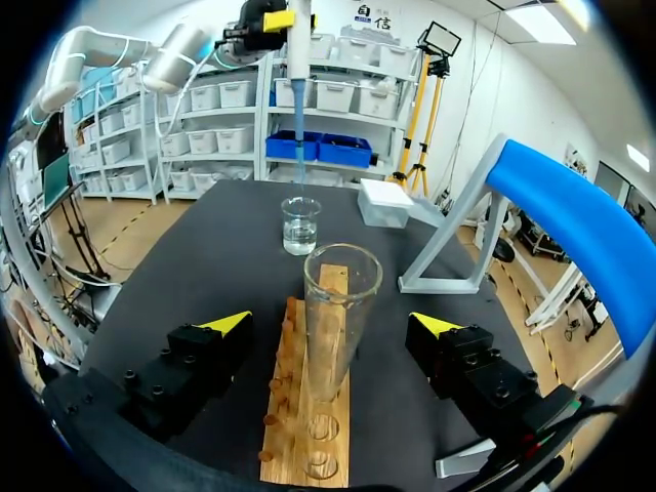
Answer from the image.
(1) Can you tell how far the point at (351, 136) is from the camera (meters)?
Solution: 2.008 meters
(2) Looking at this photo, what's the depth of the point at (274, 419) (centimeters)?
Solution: 13.8 centimeters
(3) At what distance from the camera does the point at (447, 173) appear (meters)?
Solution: 2.218 meters
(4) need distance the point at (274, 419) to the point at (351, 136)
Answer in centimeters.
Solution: 223.2 centimeters
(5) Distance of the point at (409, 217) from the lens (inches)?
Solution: 21.3 inches
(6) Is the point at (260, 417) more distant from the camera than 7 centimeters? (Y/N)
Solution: Y
